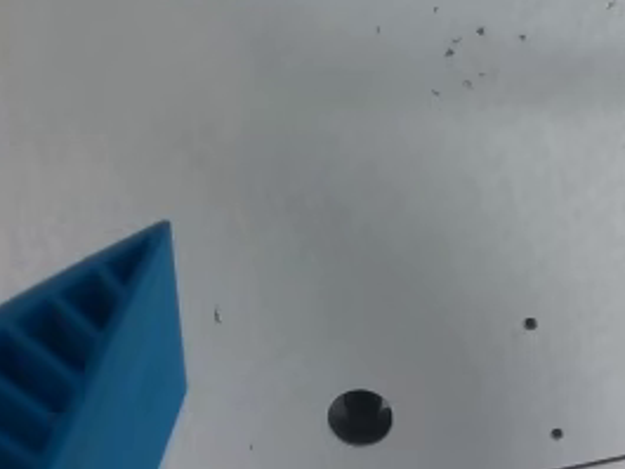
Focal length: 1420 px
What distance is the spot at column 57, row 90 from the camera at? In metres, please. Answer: 0.370 metres
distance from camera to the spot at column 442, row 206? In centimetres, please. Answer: 37.5 centimetres
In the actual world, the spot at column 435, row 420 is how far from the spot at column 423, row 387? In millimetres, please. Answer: 11 millimetres
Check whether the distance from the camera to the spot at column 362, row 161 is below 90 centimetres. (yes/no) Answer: yes
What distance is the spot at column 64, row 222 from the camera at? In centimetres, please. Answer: 38.6 centimetres
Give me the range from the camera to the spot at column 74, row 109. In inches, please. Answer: 14.6 inches
